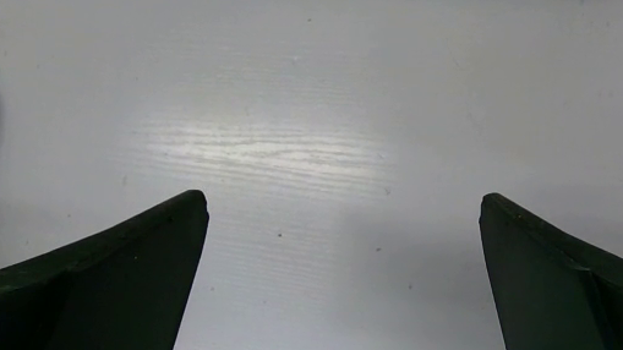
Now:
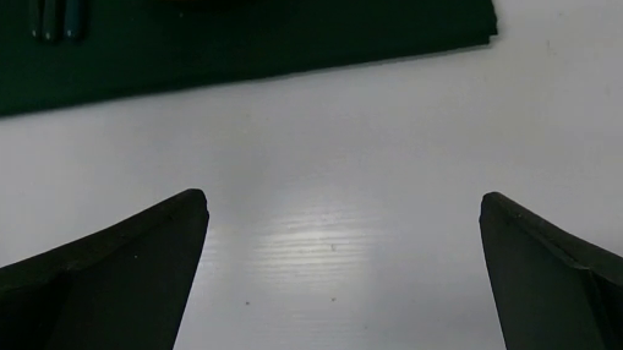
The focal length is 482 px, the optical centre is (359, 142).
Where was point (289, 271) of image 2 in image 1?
[333, 209]
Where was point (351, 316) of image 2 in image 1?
[397, 272]
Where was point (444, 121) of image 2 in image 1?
[548, 68]
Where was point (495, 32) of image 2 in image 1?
out of view
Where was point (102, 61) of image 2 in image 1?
out of view
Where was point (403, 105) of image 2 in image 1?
[501, 39]
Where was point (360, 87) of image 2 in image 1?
[452, 7]
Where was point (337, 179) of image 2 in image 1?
[406, 113]
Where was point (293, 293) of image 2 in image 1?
[334, 234]
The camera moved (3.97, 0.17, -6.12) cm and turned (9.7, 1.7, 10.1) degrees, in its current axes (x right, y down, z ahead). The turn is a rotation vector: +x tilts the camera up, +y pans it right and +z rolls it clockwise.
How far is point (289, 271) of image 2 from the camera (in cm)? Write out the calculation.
In image 1: (333, 209)
Lens distortion: small
With the camera's turn undone = (333, 209) rotated by (-9.7, -1.7, -10.1) degrees = (337, 300)
Parallax in x = 337 - 289 = 48 px
Pixels from centre = 337 - 359 = -22 px
Depth = (focal length * move right - pixels from centre * move ahead) / parallax = (482 * 3.97 - (-22) * (-6.12)) / 48 = (1913.54 - 134.64) / 48 = 1778.9 / 48 = 37.1 cm
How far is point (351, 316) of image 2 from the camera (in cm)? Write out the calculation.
In image 1: (397, 272)
Lens distortion: small
With the camera's turn undone = (397, 272) rotated by (-9.7, -1.7, -10.1) degrees = (416, 356)
Parallax in x = 416 - 351 = 65 px
Pixels from centre = 416 - 359 = 57 px
Depth = (focal length * move right - pixels from centre * move ahead) / parallax = (482 * 3.97 - 57 * (-6.12)) / 65 = (1913.54 - (-348.84)) / 65 = 2262.38 / 65 = 34.8 cm
